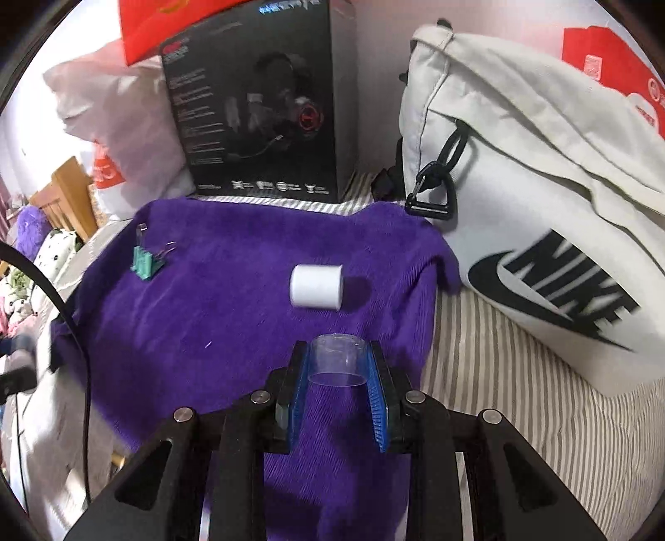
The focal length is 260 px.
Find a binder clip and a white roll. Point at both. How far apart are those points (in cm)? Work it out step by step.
Binder clip: pixel (146, 265), depth ≈ 20.2 cm
White roll: pixel (317, 286), depth ≈ 16.2 cm
Offset in the image plane ≈ 17.8 cm
Depth offset = 20.2 − 16.2 = 4.0 cm
Distance = √(offset in the image plane² + depth offset²) = √(17.8² + 4.0²) = 18.2 cm
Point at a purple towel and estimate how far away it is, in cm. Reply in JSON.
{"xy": [199, 335], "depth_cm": 16.7}
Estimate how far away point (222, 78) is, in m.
0.176
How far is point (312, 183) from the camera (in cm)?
26.0
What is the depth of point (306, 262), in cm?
20.4
